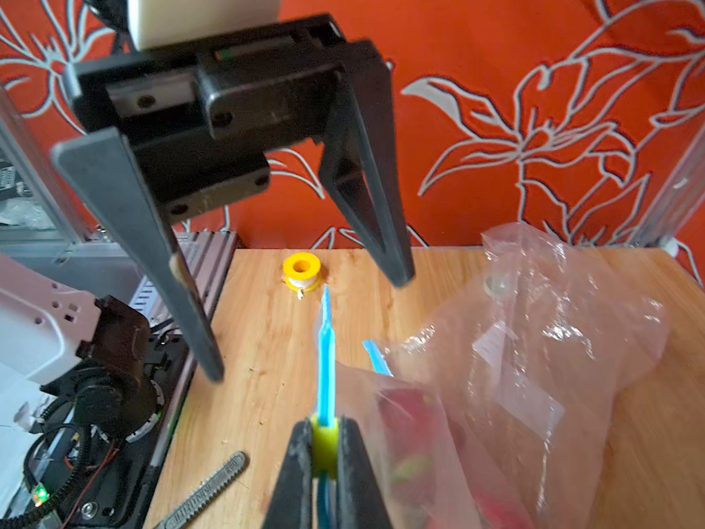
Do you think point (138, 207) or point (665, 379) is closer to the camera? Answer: Should be point (138, 207).
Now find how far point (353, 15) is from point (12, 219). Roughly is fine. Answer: That's roughly 72 cm.
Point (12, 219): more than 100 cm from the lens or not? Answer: no
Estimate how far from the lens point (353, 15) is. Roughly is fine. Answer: That's 42 cm.
